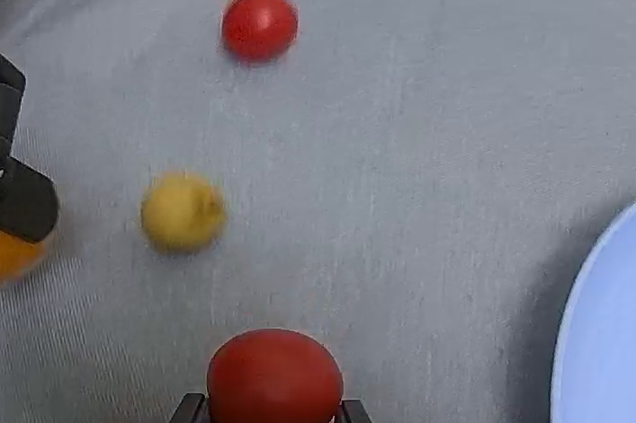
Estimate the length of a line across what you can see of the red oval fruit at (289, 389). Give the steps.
True size ~ 2.8 cm
Edges: (207, 389), (343, 389)
Size in pixels = 343 - 207 = 136 px
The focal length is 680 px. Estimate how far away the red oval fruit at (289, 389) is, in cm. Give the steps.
Distance = focal length * true size / size in pixels = 680 * 2.8 / 136 = 14.0 cm
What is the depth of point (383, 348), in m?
0.208
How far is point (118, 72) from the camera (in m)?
0.286
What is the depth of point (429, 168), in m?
0.246
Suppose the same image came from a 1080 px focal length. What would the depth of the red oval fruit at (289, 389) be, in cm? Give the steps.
Distance = focal length * true size / size in pixels = 1080 * 2.8 / 136 = 22.2 cm
